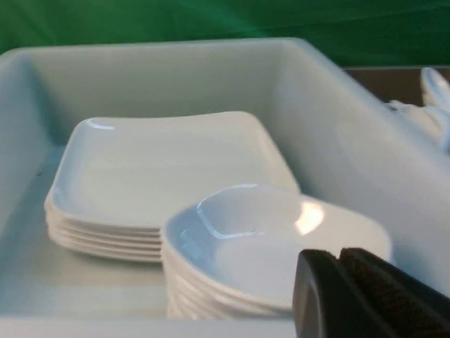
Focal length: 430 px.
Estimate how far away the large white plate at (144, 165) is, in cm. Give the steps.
Physical size ~ 23.6 cm
Edges: (55, 176), (286, 166)
Size in pixels = sqrt((286 - 55)**2 + (176 - 166)**2) = 231 px
Depth = focal length * physical size / size in pixels = 430 * 23.6 / 231 = 43.9 cm
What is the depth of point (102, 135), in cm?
52.1
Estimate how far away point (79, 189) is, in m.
0.43
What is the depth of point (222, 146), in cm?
50.7
